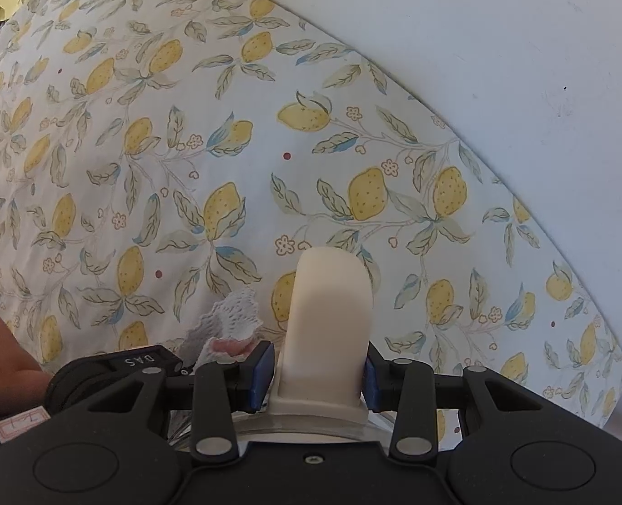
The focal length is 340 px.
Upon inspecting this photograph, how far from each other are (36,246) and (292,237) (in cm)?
26.8

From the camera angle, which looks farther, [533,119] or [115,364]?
[533,119]

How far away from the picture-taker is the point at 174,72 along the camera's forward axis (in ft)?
0.95

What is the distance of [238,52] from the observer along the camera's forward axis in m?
0.29

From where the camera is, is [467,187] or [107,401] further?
[467,187]

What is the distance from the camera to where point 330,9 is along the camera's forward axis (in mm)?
268

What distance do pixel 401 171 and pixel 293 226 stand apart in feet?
0.36

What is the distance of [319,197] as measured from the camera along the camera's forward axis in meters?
0.28

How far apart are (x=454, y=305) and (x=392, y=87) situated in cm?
21.6

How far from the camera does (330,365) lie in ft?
0.36

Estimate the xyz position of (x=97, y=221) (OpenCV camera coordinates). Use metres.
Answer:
(-0.200, -0.032, 0.269)

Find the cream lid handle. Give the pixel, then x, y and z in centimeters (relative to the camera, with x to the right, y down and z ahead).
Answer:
[327, 320], at (0.6, 2.4, 11.6)

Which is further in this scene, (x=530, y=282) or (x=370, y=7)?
(x=530, y=282)

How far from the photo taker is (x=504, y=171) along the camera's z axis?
287mm

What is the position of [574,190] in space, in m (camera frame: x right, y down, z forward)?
(0.228, -0.058, 0.224)

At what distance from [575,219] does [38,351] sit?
1.804 ft

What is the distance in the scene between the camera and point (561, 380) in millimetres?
279

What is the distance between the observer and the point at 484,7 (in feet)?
0.53
